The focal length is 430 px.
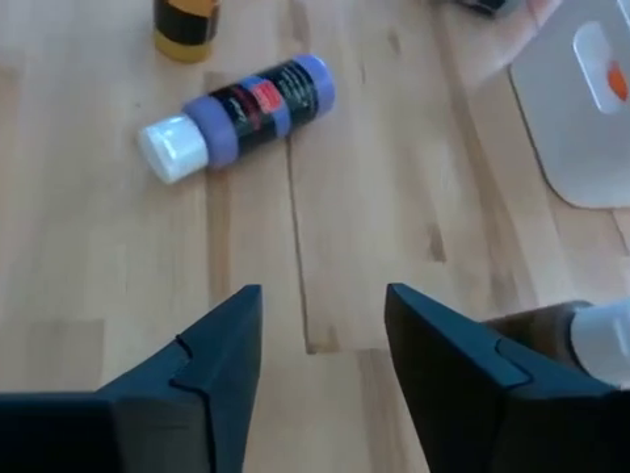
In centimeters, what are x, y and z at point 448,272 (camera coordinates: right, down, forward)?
(7.3, 2.0, 24.0)

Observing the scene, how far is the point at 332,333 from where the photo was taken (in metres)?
0.207

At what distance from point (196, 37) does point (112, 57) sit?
46 millimetres

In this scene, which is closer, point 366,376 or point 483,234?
point 366,376

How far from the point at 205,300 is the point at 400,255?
0.106m

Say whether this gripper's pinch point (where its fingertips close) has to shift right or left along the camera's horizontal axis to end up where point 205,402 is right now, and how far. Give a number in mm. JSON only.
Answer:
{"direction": "left", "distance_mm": 20}

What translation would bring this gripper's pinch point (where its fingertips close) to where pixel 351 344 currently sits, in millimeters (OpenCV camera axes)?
(12, 35, 98)

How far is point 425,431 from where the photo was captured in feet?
0.293

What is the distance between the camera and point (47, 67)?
203 millimetres

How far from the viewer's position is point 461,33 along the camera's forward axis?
0.317 meters

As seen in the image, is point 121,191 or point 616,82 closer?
point 121,191

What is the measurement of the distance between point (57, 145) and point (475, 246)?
0.746 feet

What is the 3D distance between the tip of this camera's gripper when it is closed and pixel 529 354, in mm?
48

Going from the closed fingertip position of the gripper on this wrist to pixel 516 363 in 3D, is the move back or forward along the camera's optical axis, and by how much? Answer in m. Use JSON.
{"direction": "back", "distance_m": 0.041}

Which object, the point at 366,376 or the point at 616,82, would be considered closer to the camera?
the point at 366,376

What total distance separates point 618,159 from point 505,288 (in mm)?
95

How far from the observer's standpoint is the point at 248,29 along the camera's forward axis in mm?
253

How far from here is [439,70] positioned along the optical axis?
29.5cm

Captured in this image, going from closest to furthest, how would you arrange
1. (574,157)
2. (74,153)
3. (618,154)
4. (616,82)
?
1. (74,153)
2. (618,154)
3. (574,157)
4. (616,82)

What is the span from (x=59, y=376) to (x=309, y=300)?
0.362 ft

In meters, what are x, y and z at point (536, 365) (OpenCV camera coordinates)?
(0.034, 0.020, 0.068)

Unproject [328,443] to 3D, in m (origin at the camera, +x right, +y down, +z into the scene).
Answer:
(0.006, 0.091, 0.188)

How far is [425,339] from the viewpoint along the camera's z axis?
8.7 centimetres

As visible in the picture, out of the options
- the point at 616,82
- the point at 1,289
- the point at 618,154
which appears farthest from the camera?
the point at 616,82

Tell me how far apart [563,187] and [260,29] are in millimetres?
216

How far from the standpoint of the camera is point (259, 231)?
212 mm

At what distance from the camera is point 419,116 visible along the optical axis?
10.80 inches
